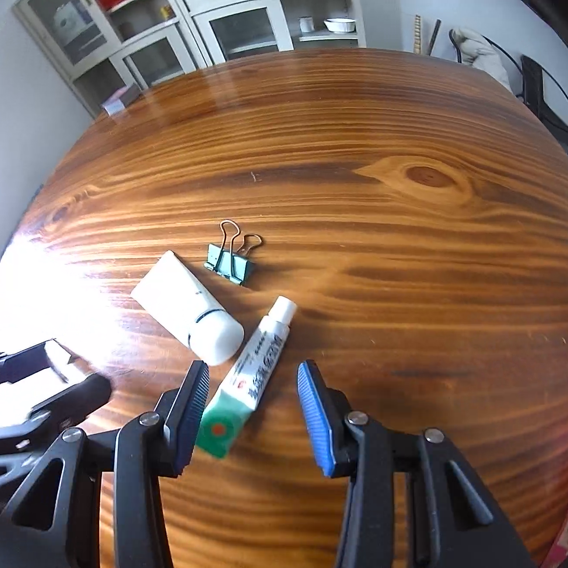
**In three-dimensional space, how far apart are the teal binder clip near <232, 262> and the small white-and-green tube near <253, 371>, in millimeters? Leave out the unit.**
68

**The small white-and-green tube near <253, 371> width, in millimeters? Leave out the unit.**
20

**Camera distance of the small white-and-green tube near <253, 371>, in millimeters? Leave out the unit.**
132

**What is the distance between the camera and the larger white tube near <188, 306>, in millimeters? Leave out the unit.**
148

